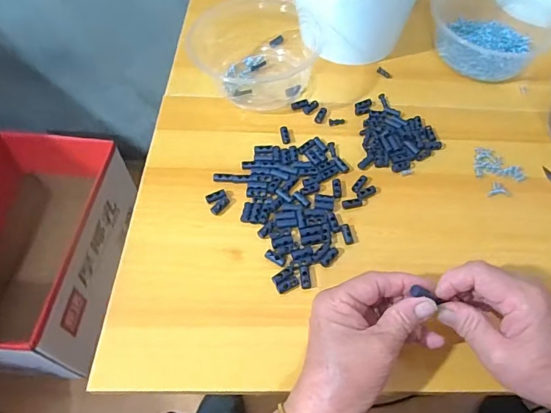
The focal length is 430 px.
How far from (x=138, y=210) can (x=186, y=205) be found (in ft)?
0.133

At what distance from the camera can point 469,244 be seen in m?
0.371

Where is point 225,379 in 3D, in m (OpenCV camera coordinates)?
(-0.034, 0.125, 0.317)

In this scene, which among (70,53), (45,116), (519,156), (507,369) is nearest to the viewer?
(507,369)

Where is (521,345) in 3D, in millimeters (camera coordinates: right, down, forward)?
(150, 85, 245)

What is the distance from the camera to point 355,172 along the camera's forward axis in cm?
40.7

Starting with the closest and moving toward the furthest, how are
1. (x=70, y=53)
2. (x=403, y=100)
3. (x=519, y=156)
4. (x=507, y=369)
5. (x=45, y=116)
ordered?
(x=507, y=369) → (x=519, y=156) → (x=403, y=100) → (x=70, y=53) → (x=45, y=116)

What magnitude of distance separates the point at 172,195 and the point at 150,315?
0.353 feet

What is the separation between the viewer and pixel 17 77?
0.833 metres

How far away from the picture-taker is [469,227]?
1.241ft

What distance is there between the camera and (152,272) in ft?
1.183

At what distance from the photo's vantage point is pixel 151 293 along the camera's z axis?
35.1cm

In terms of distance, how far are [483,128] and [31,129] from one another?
857mm

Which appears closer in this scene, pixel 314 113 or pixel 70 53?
pixel 314 113

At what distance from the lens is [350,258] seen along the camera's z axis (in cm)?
36.3

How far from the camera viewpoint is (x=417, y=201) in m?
0.391

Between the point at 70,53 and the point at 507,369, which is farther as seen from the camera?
the point at 70,53

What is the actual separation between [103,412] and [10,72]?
0.618 metres

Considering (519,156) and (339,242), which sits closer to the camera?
(339,242)

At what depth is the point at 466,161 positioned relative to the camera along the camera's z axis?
40.8cm

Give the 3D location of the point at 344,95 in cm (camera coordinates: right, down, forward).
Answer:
(7.7, -11.8, 45.8)

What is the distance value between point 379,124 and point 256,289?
0.688 feet

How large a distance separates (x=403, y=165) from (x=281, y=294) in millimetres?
173
